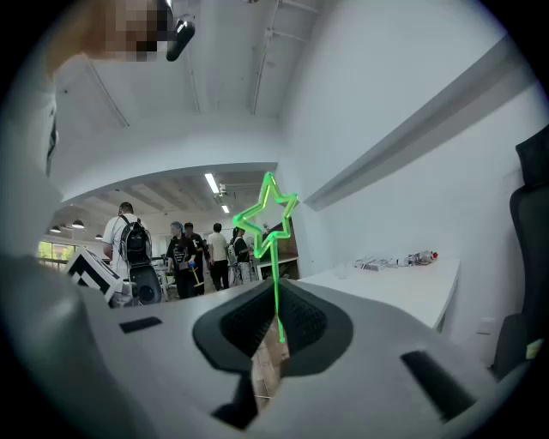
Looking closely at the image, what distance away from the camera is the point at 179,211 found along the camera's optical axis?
5.798 m

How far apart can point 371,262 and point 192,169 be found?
2162 mm

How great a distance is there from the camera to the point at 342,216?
116.2cm

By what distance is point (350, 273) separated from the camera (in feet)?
2.431

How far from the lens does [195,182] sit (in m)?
4.205

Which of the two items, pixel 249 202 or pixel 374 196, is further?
pixel 249 202

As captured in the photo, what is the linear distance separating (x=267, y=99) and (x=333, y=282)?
244.4 cm

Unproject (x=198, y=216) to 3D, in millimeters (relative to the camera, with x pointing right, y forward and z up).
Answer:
(-3876, 6039, 5)

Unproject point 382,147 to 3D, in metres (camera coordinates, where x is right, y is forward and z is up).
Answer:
(0.659, 0.600, 0.427)

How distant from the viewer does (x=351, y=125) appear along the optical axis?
28.01 inches

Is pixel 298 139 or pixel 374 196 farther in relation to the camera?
pixel 298 139

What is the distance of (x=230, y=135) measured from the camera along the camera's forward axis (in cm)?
167.9

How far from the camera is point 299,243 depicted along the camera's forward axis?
1766 millimetres

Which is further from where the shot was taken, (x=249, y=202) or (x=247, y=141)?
(x=249, y=202)

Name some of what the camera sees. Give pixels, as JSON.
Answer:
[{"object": "thin green stick", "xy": [277, 282]}]

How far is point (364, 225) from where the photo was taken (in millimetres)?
927

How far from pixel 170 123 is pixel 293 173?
2185mm

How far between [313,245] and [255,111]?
225.9 cm
